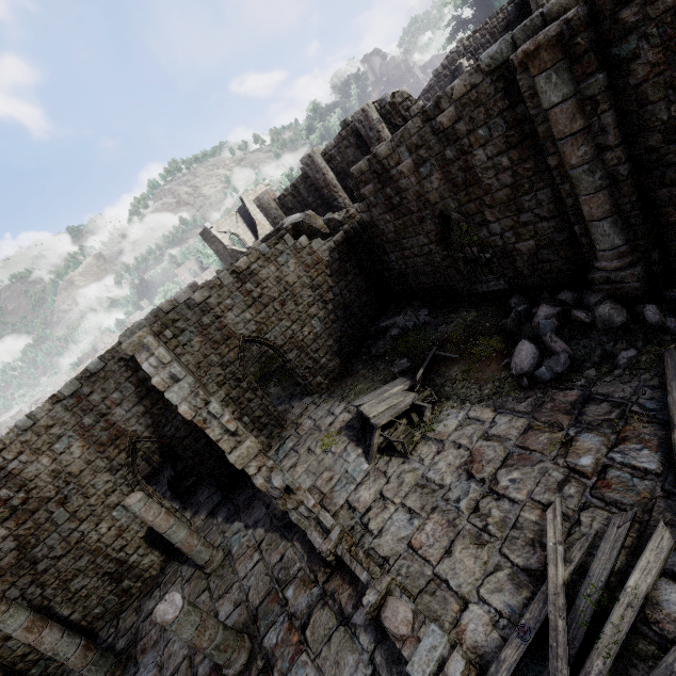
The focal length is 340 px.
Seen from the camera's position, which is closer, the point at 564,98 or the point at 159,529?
the point at 564,98

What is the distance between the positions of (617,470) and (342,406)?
878 cm

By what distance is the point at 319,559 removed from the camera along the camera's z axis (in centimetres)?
840

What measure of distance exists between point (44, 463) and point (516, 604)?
13.3 metres

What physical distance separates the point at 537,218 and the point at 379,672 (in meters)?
10.6

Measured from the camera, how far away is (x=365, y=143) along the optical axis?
20784mm

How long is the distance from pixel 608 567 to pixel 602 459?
1962 mm

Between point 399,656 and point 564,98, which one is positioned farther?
point 564,98

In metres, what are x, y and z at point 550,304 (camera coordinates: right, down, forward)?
(6.05, -0.97, 9.71)

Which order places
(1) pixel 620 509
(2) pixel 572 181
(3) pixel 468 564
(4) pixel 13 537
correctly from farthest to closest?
(4) pixel 13 537
(2) pixel 572 181
(3) pixel 468 564
(1) pixel 620 509

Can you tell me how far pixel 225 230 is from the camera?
116ft

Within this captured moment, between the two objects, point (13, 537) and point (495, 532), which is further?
point (13, 537)

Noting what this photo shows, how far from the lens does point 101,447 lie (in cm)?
1153

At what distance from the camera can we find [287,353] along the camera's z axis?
14508 mm

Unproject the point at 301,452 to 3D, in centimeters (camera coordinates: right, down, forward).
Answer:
(-135, 419, 1251)

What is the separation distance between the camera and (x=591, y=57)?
6112mm

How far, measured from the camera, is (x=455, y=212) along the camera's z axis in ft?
35.3

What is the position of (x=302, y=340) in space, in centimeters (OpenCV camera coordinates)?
(-156, 10, 1487)

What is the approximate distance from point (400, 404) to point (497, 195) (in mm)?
6573

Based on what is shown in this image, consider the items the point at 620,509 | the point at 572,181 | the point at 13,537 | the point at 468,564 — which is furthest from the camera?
the point at 13,537

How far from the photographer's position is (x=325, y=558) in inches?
301

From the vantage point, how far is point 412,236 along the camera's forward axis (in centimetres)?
1289

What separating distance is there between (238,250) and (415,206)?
24231 millimetres
